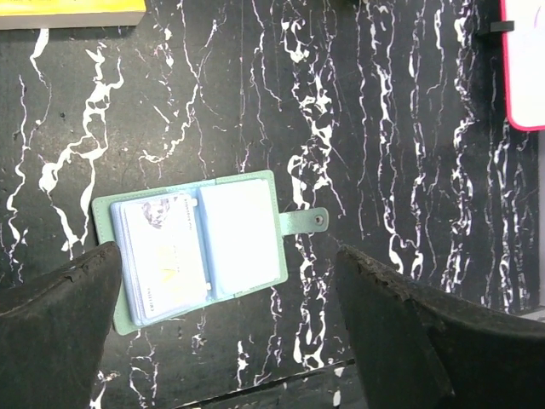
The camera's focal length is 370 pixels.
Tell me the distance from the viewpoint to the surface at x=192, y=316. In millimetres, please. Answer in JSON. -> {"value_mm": 300}
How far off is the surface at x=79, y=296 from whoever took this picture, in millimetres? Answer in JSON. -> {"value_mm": 102}
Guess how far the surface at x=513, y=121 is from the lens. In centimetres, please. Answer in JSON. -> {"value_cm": 55.4}
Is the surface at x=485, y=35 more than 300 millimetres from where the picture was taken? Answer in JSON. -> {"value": true}
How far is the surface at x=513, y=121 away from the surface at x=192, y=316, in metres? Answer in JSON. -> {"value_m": 0.521}
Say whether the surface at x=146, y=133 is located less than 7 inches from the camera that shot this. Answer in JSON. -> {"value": false}
